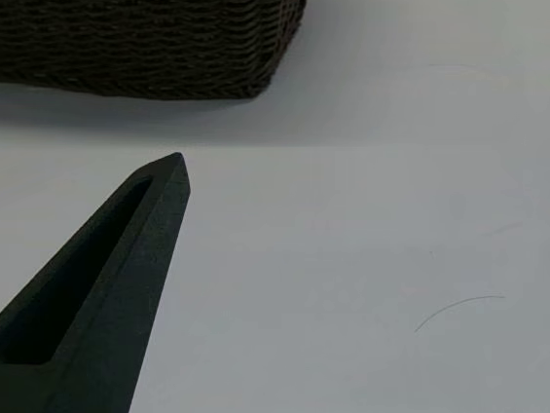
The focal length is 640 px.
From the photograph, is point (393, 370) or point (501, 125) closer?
point (393, 370)

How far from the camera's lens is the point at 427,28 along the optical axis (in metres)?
0.49

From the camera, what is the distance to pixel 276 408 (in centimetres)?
23.3

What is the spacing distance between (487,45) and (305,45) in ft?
0.45

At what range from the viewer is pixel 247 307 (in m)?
0.27

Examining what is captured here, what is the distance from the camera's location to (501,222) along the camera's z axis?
30.9 centimetres

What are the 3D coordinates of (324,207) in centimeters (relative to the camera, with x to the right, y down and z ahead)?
(2.6, 0.1, 32.3)

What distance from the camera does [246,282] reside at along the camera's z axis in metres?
0.28

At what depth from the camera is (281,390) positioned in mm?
239

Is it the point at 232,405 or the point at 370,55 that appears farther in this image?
the point at 370,55

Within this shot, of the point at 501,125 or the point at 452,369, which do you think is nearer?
the point at 452,369

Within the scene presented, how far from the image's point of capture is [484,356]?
0.25 m

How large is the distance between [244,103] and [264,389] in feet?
0.70

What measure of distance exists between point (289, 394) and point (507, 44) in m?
0.34

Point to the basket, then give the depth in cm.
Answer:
(85, 13), 37.1 cm

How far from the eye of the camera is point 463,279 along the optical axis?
0.28 metres

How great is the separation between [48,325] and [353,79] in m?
0.36

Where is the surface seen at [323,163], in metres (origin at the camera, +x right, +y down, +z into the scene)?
(0.028, -0.024, 0.352)
